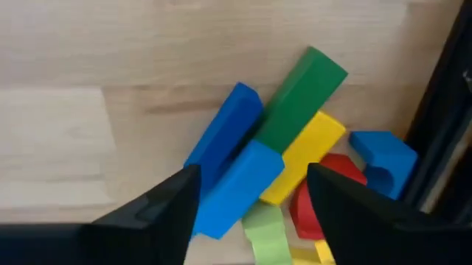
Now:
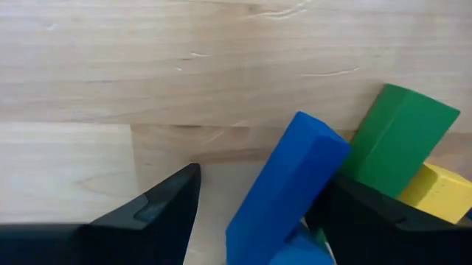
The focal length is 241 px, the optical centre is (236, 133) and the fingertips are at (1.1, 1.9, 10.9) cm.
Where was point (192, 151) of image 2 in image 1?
[149, 104]
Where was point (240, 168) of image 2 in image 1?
[184, 116]
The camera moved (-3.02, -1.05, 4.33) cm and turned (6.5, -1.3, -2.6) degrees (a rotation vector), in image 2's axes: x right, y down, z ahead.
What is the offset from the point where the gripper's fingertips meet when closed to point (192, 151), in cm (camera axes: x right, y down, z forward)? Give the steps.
In image 1: (149, 104)
Lens distortion: small
Corrected for the turn = (149, 104) rotated by (-6.5, 1.3, 2.6) degrees = (157, 128)
Shift in x = 157 - 192 = -35 px
Pixels from centre = 157 - 236 = -79 px
Depth = (focal length · move right - pixels from centre · move ahead) / shift = (241 · (-3.02) - (-79) · 4.33) / (-35) = (-727.82 - (-342.07)) / (-35) = -385.75 / (-35) = 11.0 cm
Right of the camera = (x - centre x) · depth / focal length = (192 - 236) · 11.0 / 241 = -2.0 cm
Down from the camera = (y - centre y) · depth / focal length = (151 - 133) · 11.0 / 241 = 0.8 cm
From the fingertips = (right, down, depth) - fingertips = (-2.0, 0.8, 11.0) - (1.1, 1.9, 10.9) = (-3.1, -1.1, 0.1) cm
Would the fingertips close on that exact spot? maybe
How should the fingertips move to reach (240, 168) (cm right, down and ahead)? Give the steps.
In image 1: (184, 116)
Lens distortion: small
Corrected for the turn = (184, 116) rotated by (-6.5, 1.3, 2.6) degrees = (190, 141)
Shift in x = 190 - 240 = -50 px
Pixels from centre = 190 - 236 = -46 px
Depth = (focal length · move right - pixels from centre · move ahead) / shift = (241 · (-3.02) - (-46) · 4.33) / (-50) = (-727.82 - (-199.18)) / (-50) = -528.64 / (-50) = 10.6 cm
Right of the camera = (x - centre x) · depth / focal length = (240 - 236) · 10.6 / 241 = 0.2 cm
Down from the camera = (y - centre y) · depth / focal length = (168 - 133) · 10.6 / 241 = 1.5 cm
From the fingertips = (right, down, depth) - fingertips = (0.2, 1.5, 10.6) - (1.1, 1.9, 10.9) = (-0.9, -0.4, -0.3) cm
Would the fingertips close on that exact spot? yes
